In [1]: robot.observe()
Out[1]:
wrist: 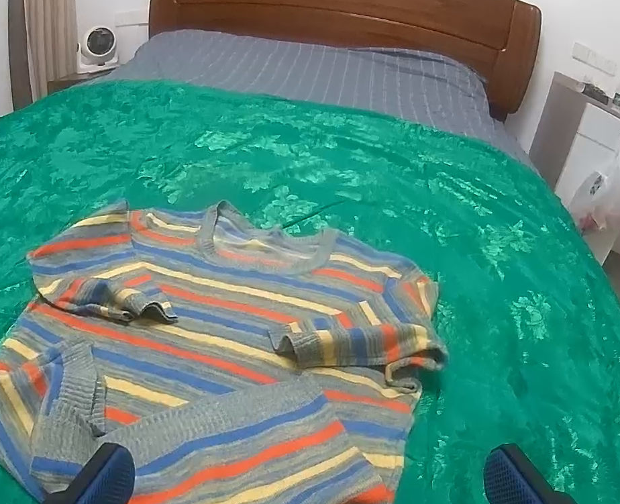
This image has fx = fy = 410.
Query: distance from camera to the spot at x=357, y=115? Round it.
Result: 109 cm, roughly.
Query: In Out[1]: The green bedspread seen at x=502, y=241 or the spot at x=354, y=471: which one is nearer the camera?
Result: The spot at x=354, y=471 is the nearer one.
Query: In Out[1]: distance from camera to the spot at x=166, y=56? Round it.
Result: 146 cm from the camera.
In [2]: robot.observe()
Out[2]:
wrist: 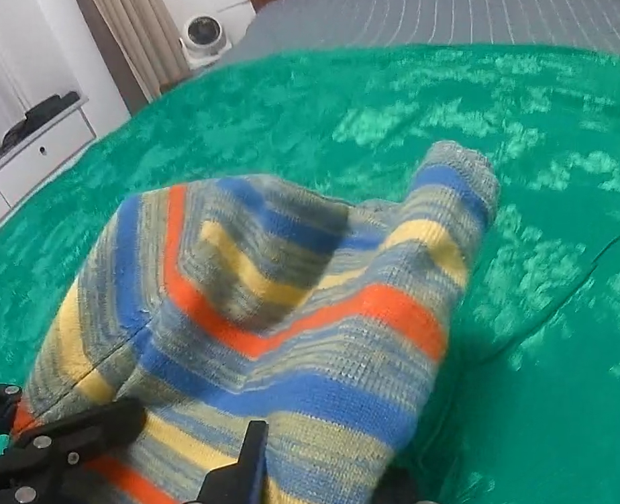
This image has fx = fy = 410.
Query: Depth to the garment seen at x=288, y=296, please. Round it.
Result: I'd estimate 17 cm.
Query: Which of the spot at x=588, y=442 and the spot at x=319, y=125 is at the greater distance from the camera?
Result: The spot at x=319, y=125.
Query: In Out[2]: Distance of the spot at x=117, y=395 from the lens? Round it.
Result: Looks like 15 cm.
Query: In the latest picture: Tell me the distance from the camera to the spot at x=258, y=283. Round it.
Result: It's 16 cm away.
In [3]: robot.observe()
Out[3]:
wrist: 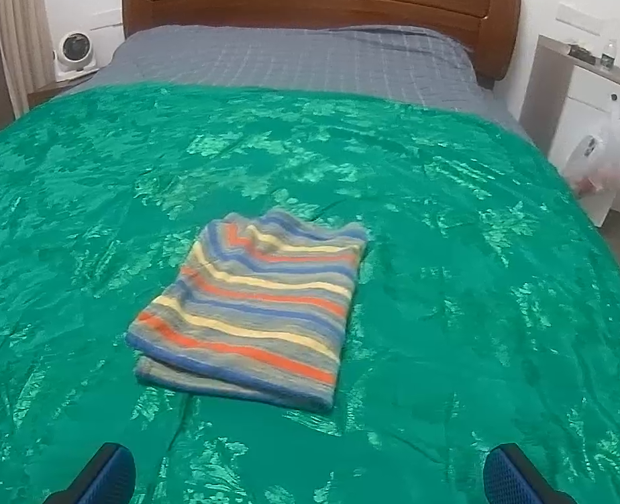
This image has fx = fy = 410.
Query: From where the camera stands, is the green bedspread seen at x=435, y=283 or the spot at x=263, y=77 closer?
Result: That would be the green bedspread seen at x=435, y=283.
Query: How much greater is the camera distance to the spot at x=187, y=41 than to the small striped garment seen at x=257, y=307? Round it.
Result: I'd say 114 cm.
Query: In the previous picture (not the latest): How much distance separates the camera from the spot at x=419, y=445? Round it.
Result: Approximately 18 cm.
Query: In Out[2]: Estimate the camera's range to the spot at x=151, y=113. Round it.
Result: Looks like 96 cm.
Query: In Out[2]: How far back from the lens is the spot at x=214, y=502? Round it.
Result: The spot at x=214, y=502 sits about 7 cm away.
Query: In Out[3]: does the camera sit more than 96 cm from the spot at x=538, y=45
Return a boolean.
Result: True
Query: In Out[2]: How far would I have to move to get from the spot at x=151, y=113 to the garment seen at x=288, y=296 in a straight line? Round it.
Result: They're about 96 cm apart.
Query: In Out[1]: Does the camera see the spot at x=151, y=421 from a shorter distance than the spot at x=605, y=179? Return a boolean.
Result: True
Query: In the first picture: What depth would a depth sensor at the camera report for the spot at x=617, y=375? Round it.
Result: Around 38 cm.
